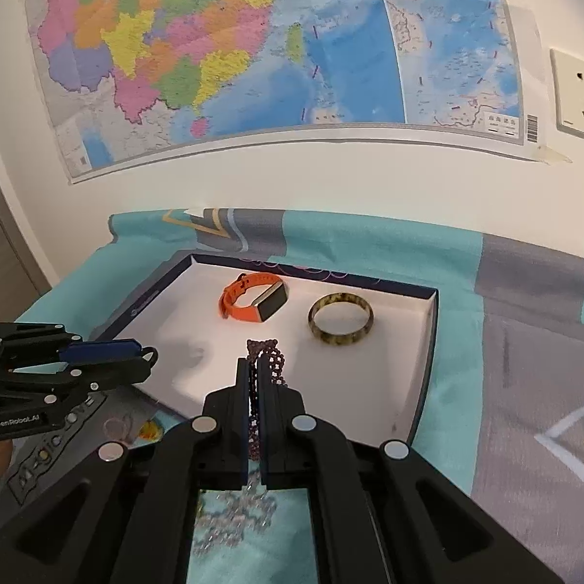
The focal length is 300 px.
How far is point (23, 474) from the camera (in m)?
0.189
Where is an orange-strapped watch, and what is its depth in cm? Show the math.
Pixel: (273, 297)
Edges: (220, 297), (287, 297)
Size in the image = 287 - 220 = 67 px
Real size ≈ 6.9 cm
Distance = focal length · real size / size in the image = 300 · 6.9 / 67 = 30.9 cm
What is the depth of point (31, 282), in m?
1.195
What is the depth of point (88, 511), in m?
0.043
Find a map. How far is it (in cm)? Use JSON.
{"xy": [155, 55], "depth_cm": 31.8}
